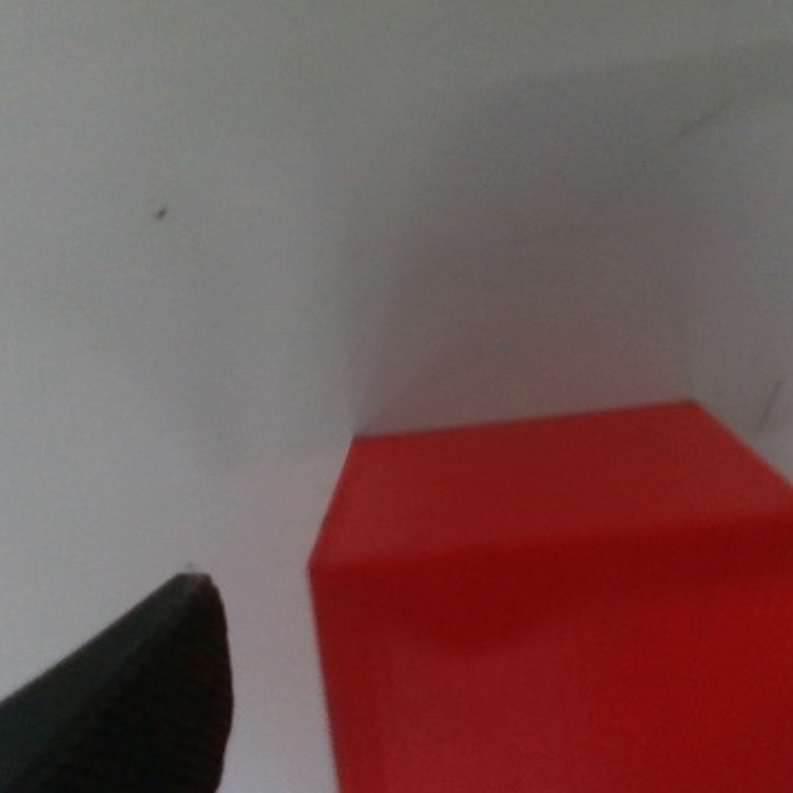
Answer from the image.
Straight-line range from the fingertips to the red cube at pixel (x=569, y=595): 22 millimetres.
